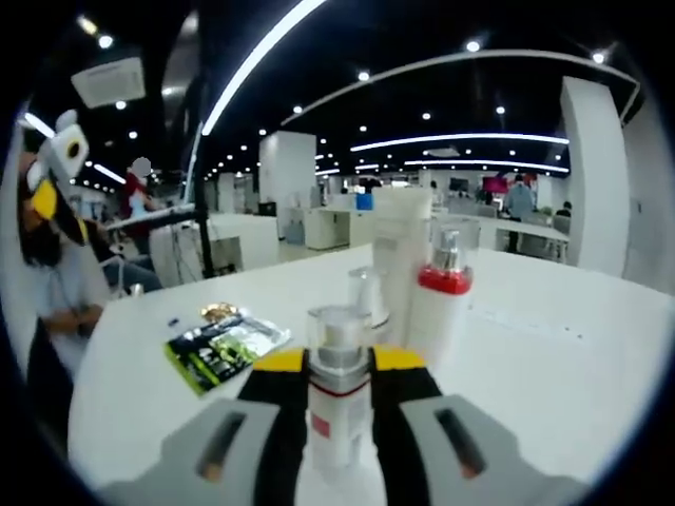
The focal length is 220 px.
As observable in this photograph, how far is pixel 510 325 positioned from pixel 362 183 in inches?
196.32

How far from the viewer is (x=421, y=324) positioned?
0.482 feet

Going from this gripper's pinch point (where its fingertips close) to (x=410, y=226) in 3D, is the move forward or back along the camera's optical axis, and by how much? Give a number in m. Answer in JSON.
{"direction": "forward", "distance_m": 0.032}

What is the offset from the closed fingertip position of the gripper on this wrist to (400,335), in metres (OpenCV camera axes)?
(0.040, 0.016, 0.044)

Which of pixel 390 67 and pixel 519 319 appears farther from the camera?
pixel 390 67

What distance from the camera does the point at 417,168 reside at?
5.04 m

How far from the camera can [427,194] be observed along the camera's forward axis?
0.495ft

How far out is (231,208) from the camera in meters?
4.65

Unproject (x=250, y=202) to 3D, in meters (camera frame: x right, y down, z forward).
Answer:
(-2.082, -1.122, 4.826)

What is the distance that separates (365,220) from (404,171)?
10.281 ft

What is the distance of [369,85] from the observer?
2635 mm

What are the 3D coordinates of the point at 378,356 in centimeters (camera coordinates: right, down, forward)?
(1.9, 5.1, 9.6)

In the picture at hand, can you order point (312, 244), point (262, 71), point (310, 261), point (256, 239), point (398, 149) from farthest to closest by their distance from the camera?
1. point (398, 149)
2. point (312, 244)
3. point (262, 71)
4. point (256, 239)
5. point (310, 261)

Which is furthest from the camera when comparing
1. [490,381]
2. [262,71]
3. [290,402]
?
[262,71]

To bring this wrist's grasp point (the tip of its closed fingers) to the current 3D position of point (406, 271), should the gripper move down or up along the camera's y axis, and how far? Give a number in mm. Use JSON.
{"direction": "up", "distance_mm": 39}

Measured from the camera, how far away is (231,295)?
40.2 centimetres

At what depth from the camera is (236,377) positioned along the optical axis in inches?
7.62

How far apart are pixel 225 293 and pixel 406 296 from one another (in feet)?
1.25

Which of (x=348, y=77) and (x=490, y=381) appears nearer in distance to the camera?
(x=490, y=381)

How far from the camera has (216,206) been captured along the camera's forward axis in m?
4.59

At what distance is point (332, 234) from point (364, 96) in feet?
8.03

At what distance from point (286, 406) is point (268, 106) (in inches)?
166.97

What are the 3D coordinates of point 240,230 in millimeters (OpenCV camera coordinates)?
(-868, -180, 1818)

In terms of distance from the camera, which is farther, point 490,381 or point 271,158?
point 271,158

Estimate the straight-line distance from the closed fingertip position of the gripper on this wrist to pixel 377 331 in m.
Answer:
0.04

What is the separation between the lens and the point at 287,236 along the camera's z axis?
13.406 ft

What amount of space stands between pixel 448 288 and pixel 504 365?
0.608ft
